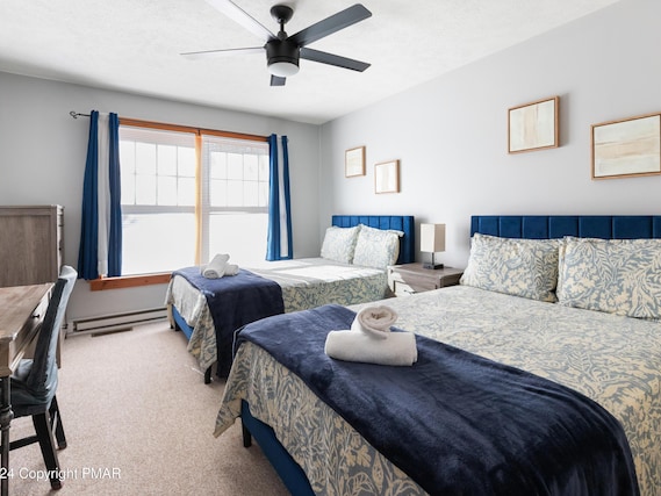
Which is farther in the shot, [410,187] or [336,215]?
[336,215]

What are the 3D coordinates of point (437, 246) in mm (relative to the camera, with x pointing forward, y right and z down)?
(3396, 1008, -12)

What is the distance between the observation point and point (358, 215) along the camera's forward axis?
4844 mm

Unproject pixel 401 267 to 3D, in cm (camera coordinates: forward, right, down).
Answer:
(357, 70, 19)

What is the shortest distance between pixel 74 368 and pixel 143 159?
2.41 meters

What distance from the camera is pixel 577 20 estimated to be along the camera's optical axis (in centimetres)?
252

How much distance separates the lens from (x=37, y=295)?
6.89 feet

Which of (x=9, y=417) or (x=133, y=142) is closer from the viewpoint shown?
(x=9, y=417)

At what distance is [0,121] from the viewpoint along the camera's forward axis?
143 inches

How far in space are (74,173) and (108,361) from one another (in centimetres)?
211

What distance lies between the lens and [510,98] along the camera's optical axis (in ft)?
9.82

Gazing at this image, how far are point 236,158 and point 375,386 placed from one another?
4.31 m

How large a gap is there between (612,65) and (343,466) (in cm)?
291

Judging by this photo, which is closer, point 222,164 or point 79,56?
point 79,56

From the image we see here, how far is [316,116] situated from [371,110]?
911mm

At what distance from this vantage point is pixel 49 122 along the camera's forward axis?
151 inches

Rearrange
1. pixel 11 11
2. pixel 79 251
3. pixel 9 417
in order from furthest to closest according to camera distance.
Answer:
pixel 79 251 > pixel 11 11 > pixel 9 417

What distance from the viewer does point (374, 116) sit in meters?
4.51

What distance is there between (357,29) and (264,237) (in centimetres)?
309

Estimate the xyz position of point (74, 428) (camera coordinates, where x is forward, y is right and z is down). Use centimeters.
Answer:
(220, -149, 105)

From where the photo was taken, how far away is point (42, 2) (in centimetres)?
246

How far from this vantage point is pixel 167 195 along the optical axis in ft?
14.9

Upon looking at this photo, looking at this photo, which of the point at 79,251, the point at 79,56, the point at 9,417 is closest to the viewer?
the point at 9,417
